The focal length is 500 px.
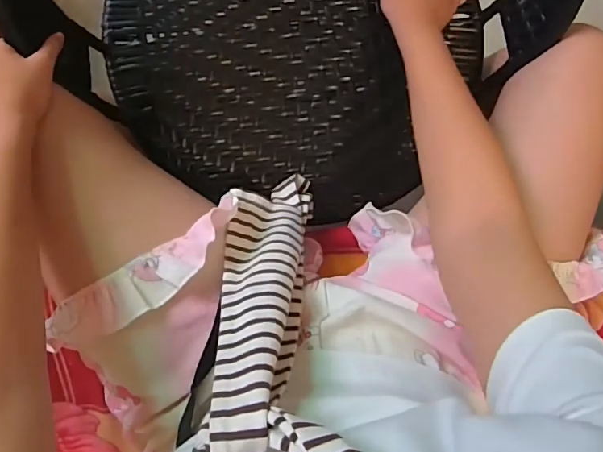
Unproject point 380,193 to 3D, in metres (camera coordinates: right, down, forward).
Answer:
(0.089, -0.036, 0.555)

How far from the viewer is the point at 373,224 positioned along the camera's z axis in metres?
0.48

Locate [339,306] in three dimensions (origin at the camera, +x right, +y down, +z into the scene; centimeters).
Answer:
(3.1, 6.4, 39.2)

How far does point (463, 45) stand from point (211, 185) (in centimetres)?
33.6

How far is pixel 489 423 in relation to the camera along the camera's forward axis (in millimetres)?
214

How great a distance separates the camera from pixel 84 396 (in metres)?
0.50

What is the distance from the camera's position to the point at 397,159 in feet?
1.80

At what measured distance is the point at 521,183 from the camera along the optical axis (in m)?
0.40

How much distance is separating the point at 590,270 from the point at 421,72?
0.787 ft

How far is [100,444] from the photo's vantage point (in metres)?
0.52

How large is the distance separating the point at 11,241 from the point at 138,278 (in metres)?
0.12

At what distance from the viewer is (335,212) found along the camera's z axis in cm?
55.4

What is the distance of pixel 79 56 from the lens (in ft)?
1.46

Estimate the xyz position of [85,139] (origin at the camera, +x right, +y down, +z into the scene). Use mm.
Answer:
(-185, -75, 396)

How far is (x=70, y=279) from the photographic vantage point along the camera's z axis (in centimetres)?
37.5
